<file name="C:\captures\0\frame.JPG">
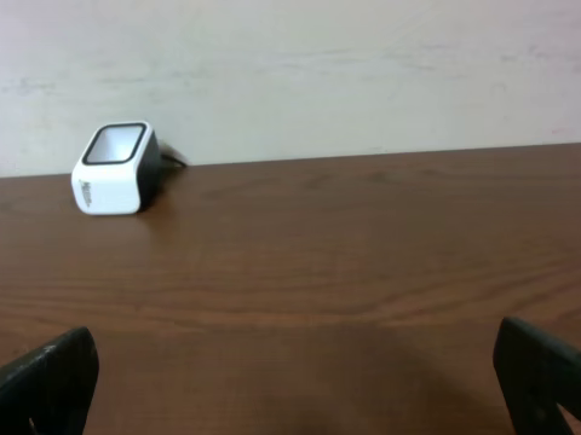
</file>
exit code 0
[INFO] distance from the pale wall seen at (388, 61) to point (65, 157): 51.0 cm.
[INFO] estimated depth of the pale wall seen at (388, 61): 52.3 cm.
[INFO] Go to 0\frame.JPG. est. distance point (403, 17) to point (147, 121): 38.2 cm.
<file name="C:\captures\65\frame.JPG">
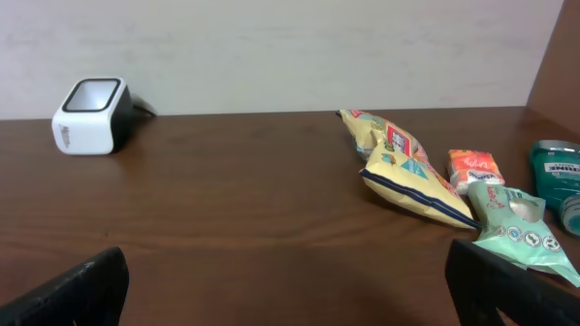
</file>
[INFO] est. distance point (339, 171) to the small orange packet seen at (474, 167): 16.7 cm.
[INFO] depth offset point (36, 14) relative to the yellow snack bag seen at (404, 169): 15.8 cm.
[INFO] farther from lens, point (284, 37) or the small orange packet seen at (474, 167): Point (284, 37).
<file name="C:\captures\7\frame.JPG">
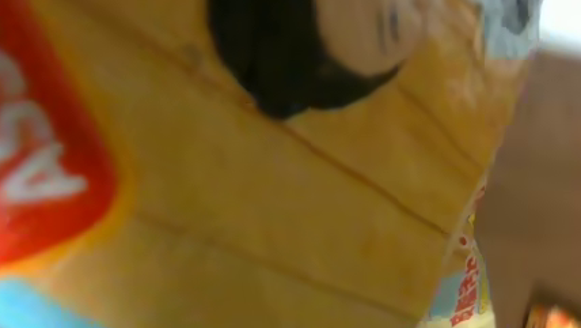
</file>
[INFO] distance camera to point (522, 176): 33.6 cm.
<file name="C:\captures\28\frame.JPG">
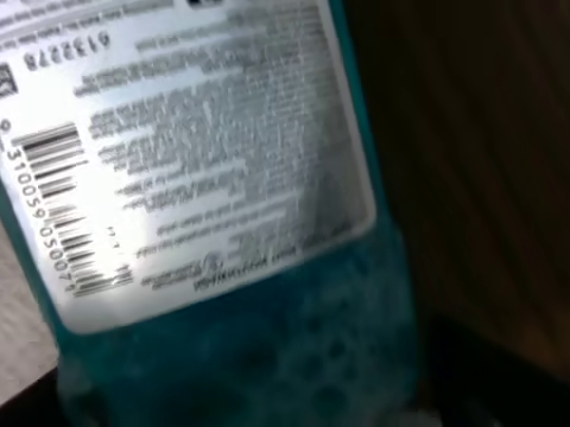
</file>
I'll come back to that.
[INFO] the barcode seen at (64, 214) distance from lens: 6.2 cm.
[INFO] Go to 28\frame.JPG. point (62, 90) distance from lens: 5.8 cm.
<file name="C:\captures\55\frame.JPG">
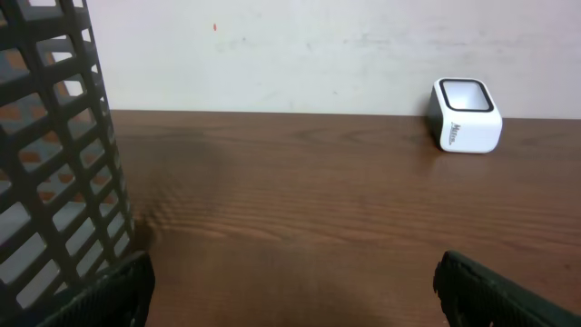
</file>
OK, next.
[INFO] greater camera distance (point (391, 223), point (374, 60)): Point (374, 60).
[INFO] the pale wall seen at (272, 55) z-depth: 55.6 cm.
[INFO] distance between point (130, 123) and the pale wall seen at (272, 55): 30.2 cm.
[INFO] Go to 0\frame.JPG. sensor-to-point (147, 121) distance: 57.8 cm.
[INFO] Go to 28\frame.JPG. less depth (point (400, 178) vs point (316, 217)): Point (316, 217).
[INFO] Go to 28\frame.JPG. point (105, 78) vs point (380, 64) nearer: Point (105, 78).
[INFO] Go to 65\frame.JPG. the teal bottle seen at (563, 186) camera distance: 36.2 cm.
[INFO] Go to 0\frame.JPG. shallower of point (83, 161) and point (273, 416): Point (273, 416).
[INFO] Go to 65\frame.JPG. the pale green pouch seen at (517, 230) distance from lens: 30.1 cm.
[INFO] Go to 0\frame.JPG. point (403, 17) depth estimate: 49.5 cm.
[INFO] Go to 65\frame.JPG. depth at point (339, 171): 43.8 cm.
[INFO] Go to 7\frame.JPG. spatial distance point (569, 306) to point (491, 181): 10.9 cm.
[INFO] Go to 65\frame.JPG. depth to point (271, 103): 60.3 cm.
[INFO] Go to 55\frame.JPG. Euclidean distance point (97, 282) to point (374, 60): 55.6 cm.
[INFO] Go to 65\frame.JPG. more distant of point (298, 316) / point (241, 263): Point (241, 263).
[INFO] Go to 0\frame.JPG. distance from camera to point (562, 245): 37.2 cm.
